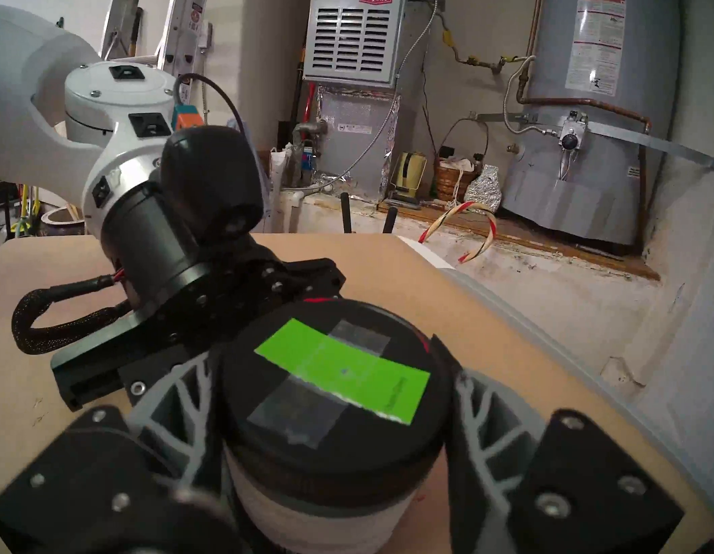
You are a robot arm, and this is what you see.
Checking: how far is the bright green strip at x=342, y=376 from my camera right now? Measure in metres. Answer in JSON.

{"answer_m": 0.095}

Which has more distance from the camera: the point at x=223, y=385 or the point at x=186, y=153? Answer in JSON.

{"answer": "point at x=186, y=153"}

Give the depth of the point at x=413, y=223 relative to the camera. Measure in metres. Answer in JSON.

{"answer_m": 1.231}

Which one is less deep in the scene, the point at x=561, y=133 or the point at x=169, y=96? Answer in JSON.

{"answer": "point at x=169, y=96"}

